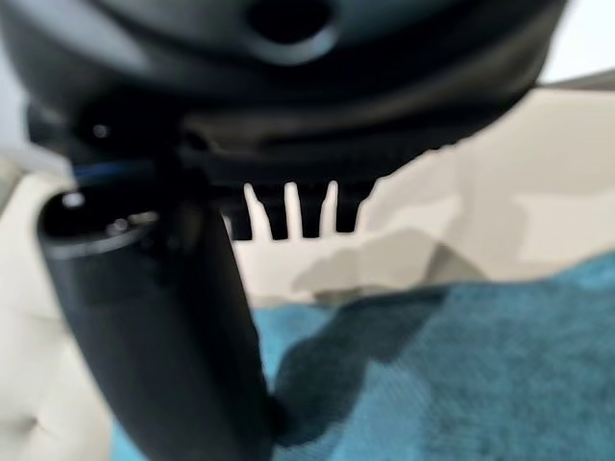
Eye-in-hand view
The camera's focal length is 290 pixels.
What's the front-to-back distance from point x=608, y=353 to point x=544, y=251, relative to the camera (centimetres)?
4.3 centimeters
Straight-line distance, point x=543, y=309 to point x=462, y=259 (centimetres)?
5.2 centimeters
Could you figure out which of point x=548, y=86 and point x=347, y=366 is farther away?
point x=548, y=86
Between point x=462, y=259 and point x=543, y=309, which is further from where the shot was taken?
point x=462, y=259
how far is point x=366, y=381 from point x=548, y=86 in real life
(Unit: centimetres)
46.4 centimeters
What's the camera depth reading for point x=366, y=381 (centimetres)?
10.1 centimeters
